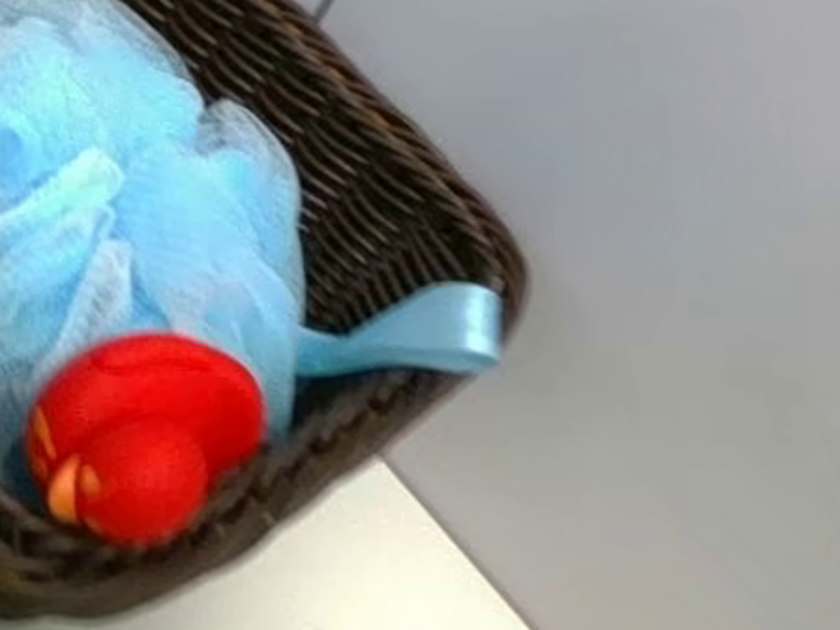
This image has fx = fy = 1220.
the small glossy red duck toy est. width = 4.9cm.
